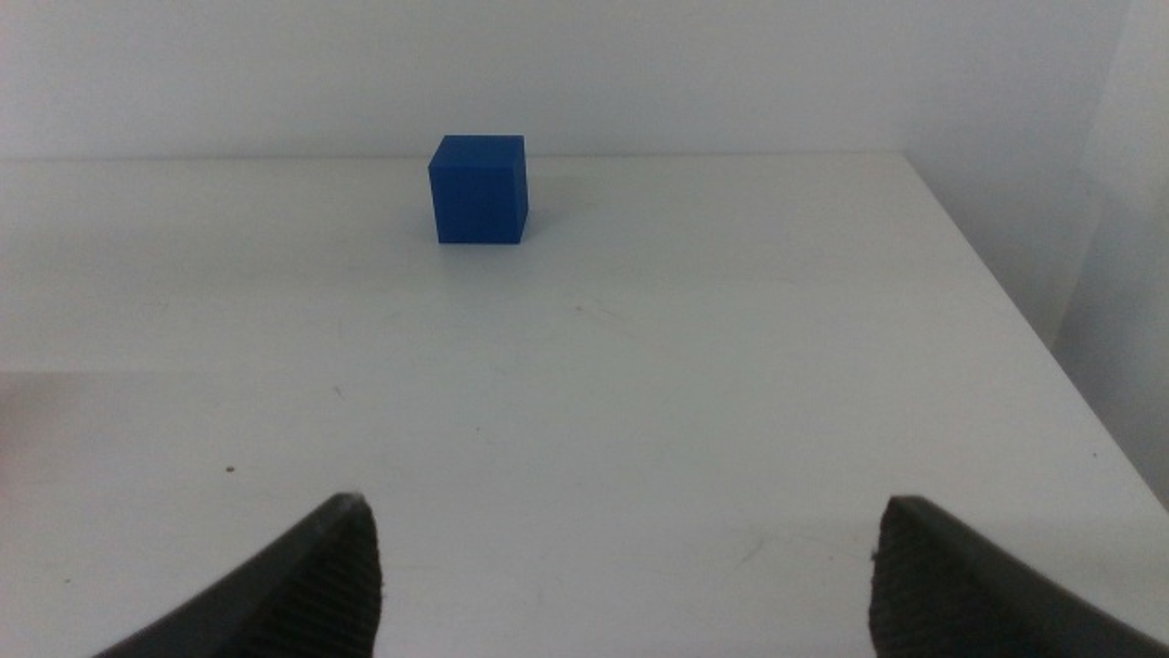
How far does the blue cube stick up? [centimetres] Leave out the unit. 5.3
